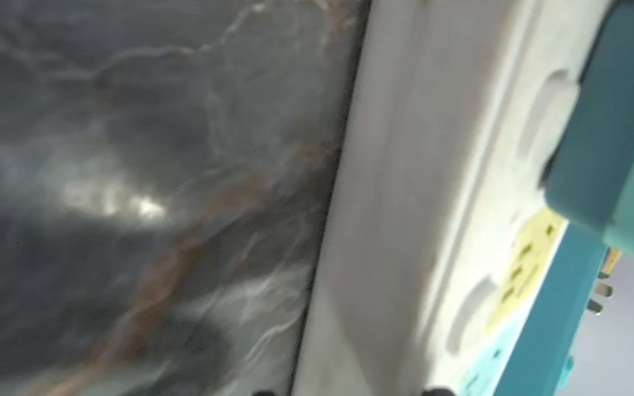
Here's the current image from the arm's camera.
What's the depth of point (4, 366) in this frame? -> 66 millimeters
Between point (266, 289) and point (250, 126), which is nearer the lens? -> Point (250, 126)
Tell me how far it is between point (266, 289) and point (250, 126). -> 36 millimeters
